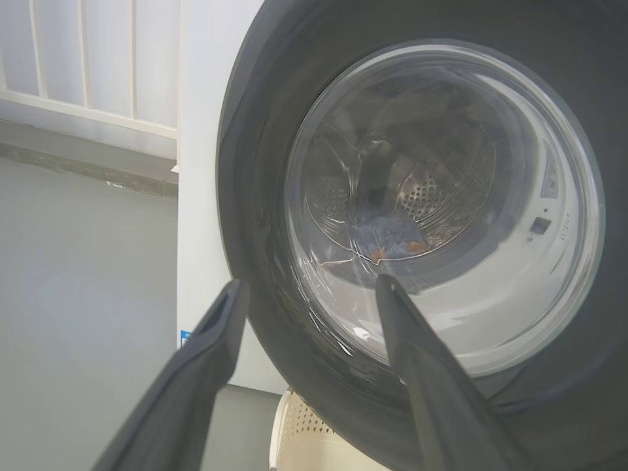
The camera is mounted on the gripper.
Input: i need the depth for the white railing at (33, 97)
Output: roughly 1.038 metres
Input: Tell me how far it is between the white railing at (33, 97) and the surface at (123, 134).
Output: roughly 0.297 metres
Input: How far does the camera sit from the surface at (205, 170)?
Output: roughly 0.405 metres
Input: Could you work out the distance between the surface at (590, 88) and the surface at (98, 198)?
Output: roughly 1.306 metres
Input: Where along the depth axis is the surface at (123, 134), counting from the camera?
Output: roughly 1.145 metres
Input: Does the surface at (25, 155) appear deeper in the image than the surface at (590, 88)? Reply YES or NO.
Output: YES
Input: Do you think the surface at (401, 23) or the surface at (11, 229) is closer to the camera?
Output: the surface at (401, 23)
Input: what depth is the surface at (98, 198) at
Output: roughly 1.104 metres
